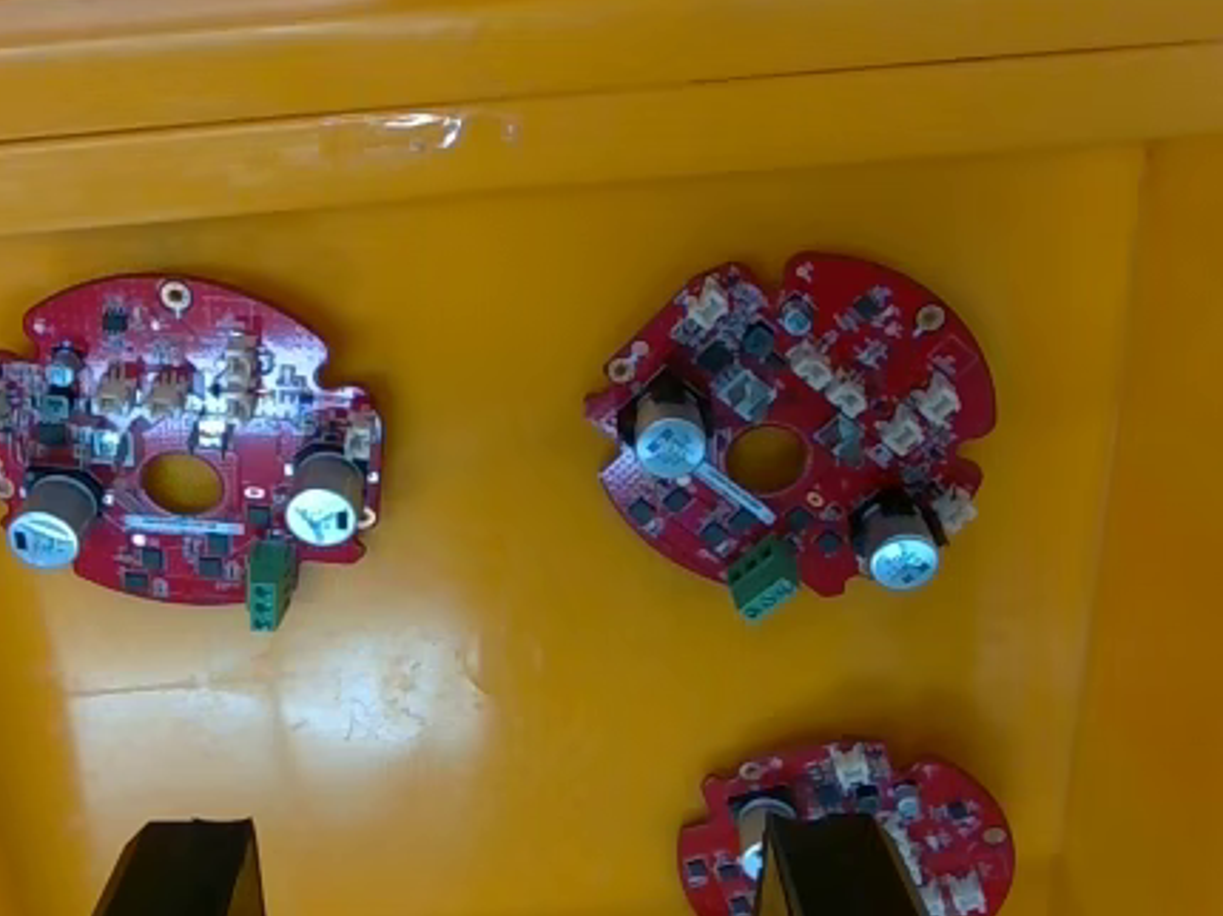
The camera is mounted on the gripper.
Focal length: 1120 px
the capacitor near (55,519) range from camera - 24.4 cm
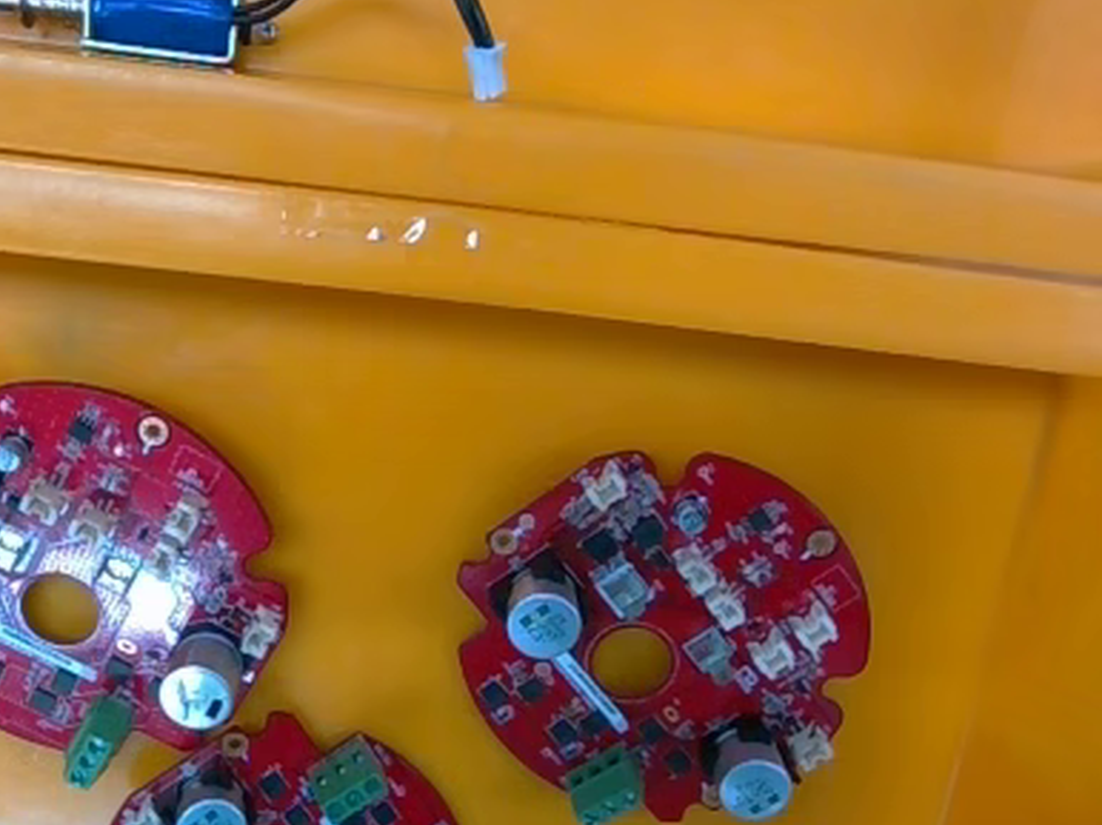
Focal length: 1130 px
the round red circuit board near (158,532) range from camera - 24.1 cm
